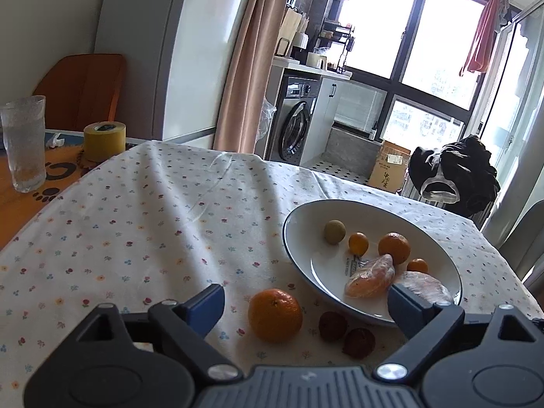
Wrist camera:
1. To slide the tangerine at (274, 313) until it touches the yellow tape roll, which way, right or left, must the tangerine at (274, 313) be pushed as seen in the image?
left
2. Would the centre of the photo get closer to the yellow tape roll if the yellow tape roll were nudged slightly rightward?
yes
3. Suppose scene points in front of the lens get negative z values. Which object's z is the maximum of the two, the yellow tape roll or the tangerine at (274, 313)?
the tangerine
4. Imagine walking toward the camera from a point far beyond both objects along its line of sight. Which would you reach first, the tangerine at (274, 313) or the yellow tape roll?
the yellow tape roll
